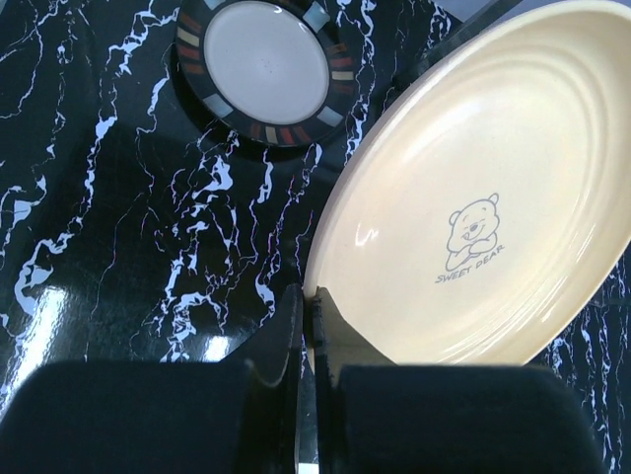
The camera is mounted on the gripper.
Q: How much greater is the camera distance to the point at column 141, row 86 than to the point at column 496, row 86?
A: 0.27 metres
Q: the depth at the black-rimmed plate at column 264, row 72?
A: 0.46 metres
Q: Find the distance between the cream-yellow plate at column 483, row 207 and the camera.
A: 0.18 metres
